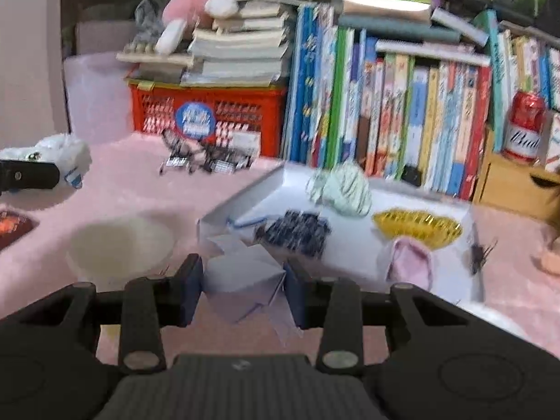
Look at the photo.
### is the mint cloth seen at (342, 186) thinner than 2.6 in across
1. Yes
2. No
2.

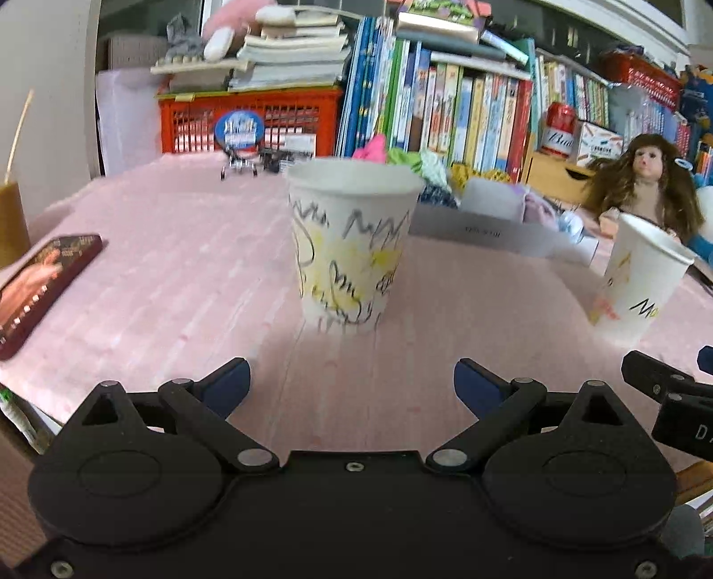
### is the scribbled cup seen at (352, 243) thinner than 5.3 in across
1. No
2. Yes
2.

